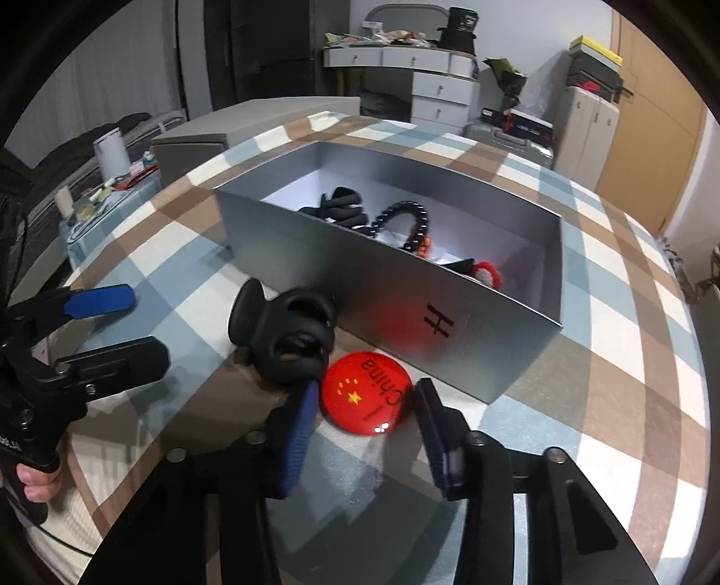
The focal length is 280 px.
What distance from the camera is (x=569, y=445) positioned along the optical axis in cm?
10.7

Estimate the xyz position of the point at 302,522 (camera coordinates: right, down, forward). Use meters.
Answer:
(-0.027, 0.087, 0.088)

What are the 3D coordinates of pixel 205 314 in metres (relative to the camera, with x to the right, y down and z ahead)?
(-0.104, 0.001, 0.156)

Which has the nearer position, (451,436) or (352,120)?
(451,436)

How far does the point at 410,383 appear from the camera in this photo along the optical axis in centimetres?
12.8

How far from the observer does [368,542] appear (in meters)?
0.084

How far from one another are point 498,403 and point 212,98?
3138 millimetres

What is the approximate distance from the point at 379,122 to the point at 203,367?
1.776ft

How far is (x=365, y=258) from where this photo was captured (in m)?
0.105

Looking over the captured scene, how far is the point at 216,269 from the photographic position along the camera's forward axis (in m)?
0.183

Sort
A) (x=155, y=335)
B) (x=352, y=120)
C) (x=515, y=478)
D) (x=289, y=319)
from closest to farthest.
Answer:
(x=515, y=478) < (x=289, y=319) < (x=155, y=335) < (x=352, y=120)

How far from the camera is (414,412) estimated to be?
0.123 meters

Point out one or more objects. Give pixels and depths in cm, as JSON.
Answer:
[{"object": "round red flag badge", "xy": [365, 392], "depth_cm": 12.1}, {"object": "grey cardboard box", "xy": [405, 288], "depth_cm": 10.3}]

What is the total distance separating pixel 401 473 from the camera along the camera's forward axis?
0.105m

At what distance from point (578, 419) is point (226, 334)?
211 mm

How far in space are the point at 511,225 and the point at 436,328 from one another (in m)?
0.097

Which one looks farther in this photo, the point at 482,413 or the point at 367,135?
the point at 367,135

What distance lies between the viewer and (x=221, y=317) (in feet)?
0.509
